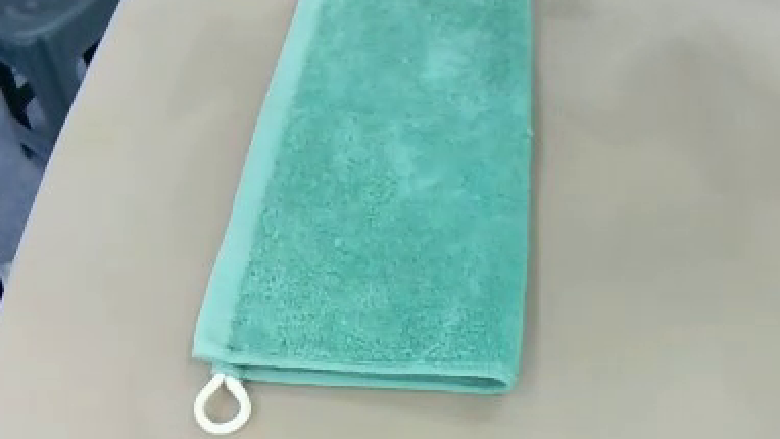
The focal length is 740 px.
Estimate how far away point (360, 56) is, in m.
0.483
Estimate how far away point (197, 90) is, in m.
0.466
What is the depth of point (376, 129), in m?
0.454
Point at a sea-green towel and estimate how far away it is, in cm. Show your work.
Pixel: (393, 168)
Opposite edges: (248, 155), (531, 175)
Apparent size = sqrt((531 - 248)^2 + (175 - 155)^2) = 284 px
Physical size ≈ 17.3 cm
Distance from the camera = focal length * physical size / apparent size = 740 * 17.3 / 284 = 45.1 cm
